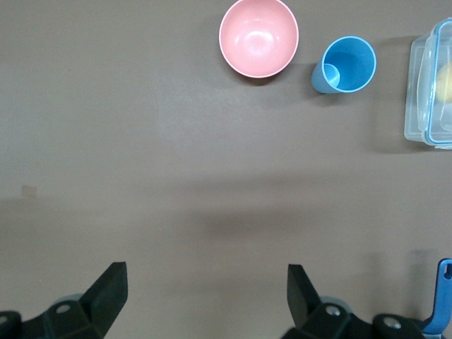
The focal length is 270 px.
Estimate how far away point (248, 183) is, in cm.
54.8
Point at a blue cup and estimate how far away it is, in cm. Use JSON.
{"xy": [346, 68], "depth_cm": 48.6}
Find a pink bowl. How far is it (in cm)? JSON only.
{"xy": [258, 28], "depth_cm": 49.1}
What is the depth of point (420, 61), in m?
0.491
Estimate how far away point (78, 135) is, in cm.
54.0
